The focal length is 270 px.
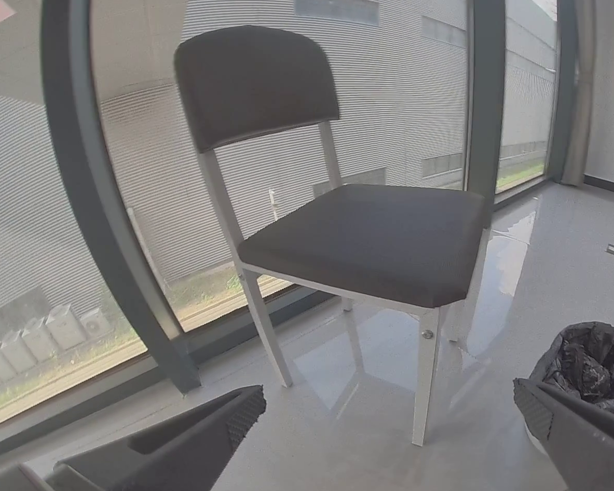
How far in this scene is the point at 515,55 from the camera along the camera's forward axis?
1.103 metres

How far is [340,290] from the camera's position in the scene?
343 mm

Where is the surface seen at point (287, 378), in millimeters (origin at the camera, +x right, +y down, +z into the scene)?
(-62, 337, 657)

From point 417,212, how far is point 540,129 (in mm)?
2188

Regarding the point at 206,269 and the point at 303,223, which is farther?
the point at 206,269

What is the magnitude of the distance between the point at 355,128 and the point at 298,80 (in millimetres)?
413

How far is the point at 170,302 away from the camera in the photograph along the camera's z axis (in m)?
0.775

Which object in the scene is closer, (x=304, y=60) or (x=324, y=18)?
(x=304, y=60)

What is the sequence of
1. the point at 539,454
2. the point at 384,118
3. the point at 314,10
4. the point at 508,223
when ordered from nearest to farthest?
the point at 539,454 → the point at 314,10 → the point at 384,118 → the point at 508,223

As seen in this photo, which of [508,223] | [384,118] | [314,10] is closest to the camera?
[314,10]

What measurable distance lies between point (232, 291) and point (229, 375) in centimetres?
25.7

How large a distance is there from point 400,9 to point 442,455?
4.522 feet

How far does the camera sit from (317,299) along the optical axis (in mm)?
927

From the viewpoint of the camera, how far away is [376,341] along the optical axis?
2.436 feet

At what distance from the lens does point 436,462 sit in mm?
407

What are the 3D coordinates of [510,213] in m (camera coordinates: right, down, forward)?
(1.228, -0.211, 1.324)

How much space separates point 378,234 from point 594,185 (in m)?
2.871

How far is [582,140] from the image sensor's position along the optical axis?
141.8 cm

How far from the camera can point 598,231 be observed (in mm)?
958

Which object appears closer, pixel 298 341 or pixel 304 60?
pixel 304 60

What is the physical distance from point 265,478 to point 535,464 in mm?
574

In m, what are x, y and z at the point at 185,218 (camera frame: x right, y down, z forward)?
(-0.336, -0.073, 0.734)

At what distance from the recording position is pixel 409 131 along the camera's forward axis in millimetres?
979
